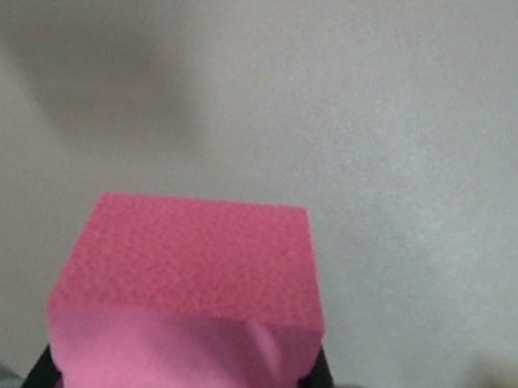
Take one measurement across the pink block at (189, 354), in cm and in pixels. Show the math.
Actual size ≈ 5.6 cm
Edge pixels: (53, 354), (316, 354)
Size in the image = 316 - 53 = 263 px
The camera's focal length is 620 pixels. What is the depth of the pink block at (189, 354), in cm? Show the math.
Depth = focal length · actual size / size in the image = 620 · 5.6 / 263 = 13.2 cm
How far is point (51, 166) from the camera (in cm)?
29.1
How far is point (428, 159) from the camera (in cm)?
29.0
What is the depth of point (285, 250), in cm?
15.2
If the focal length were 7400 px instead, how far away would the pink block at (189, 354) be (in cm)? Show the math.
Depth = focal length · actual size / size in the image = 7400 · 5.6 / 263 = 157.6 cm
